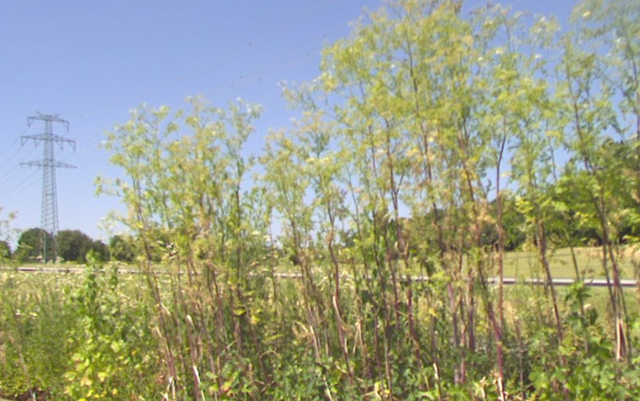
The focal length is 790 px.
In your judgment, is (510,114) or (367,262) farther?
(367,262)

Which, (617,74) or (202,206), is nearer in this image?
(617,74)

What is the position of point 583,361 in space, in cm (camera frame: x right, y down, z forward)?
(117, 69, 344)

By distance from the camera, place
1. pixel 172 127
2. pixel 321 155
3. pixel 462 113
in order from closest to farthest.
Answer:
pixel 462 113 < pixel 321 155 < pixel 172 127

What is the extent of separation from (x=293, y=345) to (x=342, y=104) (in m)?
1.37

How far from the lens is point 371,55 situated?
277 cm

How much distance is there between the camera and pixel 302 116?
9.50ft

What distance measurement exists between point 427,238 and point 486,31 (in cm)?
85

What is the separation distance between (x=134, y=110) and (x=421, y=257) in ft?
5.01

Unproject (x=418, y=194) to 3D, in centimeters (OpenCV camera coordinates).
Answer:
(36, -2, 289)

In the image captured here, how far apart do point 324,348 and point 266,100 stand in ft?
3.93

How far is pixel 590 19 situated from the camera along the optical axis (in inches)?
87.3

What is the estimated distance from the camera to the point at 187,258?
388 cm

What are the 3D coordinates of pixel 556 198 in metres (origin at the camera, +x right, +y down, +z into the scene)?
(0.75, 0.00, 2.51)

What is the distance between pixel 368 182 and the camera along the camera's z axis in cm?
284

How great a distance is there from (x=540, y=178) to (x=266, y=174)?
4.28ft

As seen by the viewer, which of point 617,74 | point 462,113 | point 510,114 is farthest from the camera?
point 462,113

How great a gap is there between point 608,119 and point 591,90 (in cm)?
21

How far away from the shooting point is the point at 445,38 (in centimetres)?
287

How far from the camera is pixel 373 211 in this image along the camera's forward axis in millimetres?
2940

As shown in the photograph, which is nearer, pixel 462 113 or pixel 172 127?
pixel 462 113

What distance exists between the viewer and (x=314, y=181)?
124 inches

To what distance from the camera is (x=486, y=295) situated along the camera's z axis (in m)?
2.63
